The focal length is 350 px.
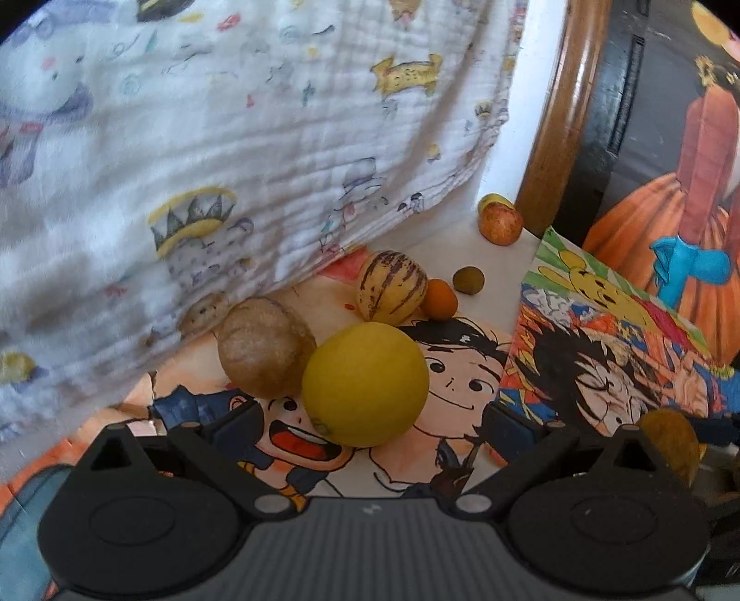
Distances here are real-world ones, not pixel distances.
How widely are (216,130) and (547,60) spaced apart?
572mm

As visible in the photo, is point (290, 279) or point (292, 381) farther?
point (290, 279)

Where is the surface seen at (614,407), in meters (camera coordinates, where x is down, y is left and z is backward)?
(0.068, -0.187, -0.212)

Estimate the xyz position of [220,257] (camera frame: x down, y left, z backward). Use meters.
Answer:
(-0.024, 0.058, -0.119)

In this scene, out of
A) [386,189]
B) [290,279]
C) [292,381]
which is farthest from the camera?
[386,189]

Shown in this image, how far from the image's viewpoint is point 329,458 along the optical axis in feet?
0.48

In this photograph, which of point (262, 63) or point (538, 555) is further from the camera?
point (262, 63)

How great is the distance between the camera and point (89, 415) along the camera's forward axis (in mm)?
110

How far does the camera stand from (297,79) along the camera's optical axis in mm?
99

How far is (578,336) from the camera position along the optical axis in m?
0.29

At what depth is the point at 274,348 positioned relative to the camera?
0.476 ft

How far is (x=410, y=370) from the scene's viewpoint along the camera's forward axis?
140 millimetres

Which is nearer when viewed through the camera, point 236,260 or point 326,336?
point 236,260

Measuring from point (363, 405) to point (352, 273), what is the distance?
132mm

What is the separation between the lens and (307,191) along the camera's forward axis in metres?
0.14

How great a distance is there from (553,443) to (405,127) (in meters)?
0.18

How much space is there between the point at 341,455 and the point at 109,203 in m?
0.14

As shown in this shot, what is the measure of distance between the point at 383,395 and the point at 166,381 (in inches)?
4.23

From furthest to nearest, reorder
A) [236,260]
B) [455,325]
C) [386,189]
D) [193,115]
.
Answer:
[455,325] → [386,189] → [236,260] → [193,115]

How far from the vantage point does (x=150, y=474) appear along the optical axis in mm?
60

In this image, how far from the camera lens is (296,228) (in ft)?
0.51

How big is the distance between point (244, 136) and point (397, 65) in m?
0.10

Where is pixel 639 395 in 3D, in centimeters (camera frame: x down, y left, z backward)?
(6.7, -23.9, -23.3)
